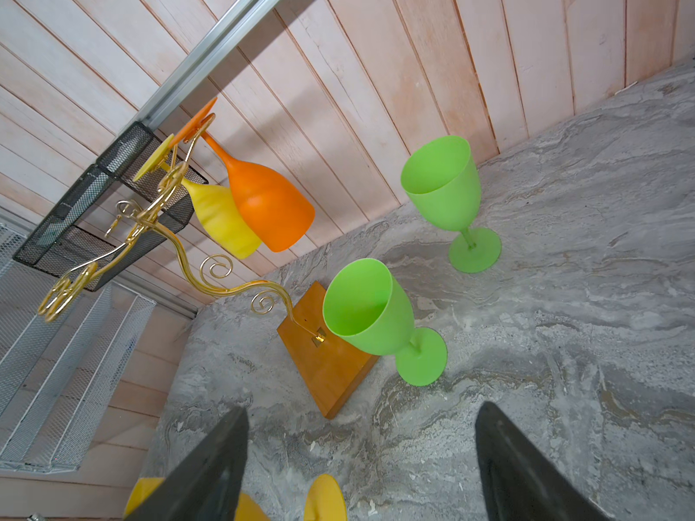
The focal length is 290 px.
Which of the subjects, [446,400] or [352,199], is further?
[352,199]

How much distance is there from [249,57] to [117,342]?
61.9 centimetres

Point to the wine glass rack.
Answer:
(323, 379)

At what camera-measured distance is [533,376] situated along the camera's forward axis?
0.312m

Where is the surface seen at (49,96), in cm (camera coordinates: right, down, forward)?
(-47.9, -24.8, 48.4)

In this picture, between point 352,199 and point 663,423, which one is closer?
point 663,423

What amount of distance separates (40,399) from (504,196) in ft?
2.985

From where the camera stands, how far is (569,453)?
0.266 m

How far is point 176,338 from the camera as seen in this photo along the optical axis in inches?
33.46

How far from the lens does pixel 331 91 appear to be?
0.468m

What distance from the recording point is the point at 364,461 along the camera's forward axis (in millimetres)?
376

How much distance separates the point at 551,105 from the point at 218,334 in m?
0.824

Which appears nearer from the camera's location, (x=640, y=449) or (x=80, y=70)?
(x=640, y=449)

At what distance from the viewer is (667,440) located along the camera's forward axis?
23.5 cm

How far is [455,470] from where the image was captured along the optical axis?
1.026ft

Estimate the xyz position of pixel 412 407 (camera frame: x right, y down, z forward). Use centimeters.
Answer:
(8.4, 17.6, 37.3)

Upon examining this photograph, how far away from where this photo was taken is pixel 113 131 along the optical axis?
52.5 cm

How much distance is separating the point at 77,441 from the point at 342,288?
1.985 feet
